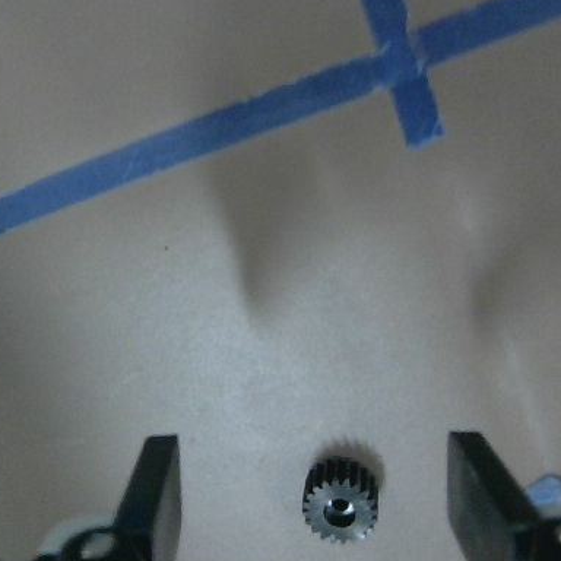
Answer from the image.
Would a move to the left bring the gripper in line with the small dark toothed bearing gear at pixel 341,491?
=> no
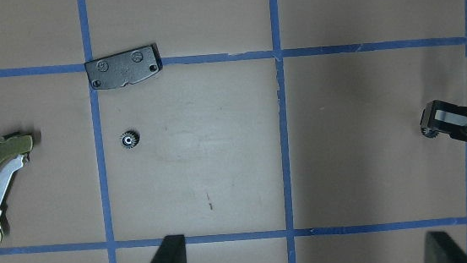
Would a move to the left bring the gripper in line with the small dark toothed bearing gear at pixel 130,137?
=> yes
